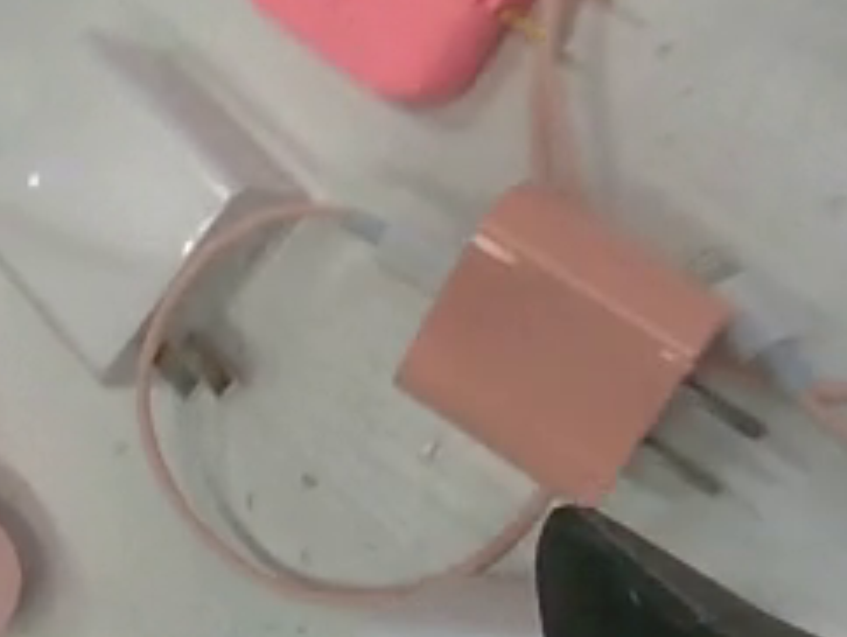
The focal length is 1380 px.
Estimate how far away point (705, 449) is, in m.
0.247
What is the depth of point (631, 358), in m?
0.221
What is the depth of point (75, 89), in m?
0.292
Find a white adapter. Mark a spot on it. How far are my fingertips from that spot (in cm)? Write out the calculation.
Where the fingertips would meet: pixel (211, 541), depth ≈ 14.9 cm
White adapter: pixel (138, 169), depth ≈ 28.3 cm
Forward = object depth − fingertip depth = 28.3 − 14.9 = 13.4 cm
Right of the fingertips ≈ -1.6 cm
Down from the fingertips ≈ -6.0 cm
Distance = √(forward² + right² + down²) = √(13.4² + (-1.6)² + (-6.0)²) = 14.8 cm
